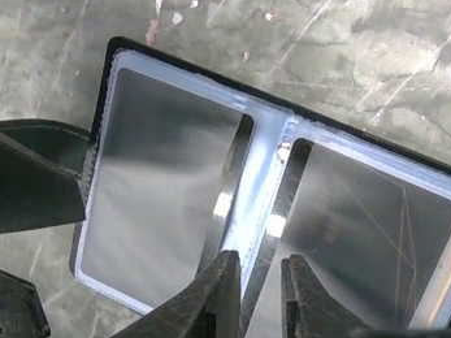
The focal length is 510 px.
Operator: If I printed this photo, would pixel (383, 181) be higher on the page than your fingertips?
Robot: yes
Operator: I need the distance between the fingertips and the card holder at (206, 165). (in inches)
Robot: 1.9 inches
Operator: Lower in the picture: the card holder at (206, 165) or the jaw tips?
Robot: the jaw tips
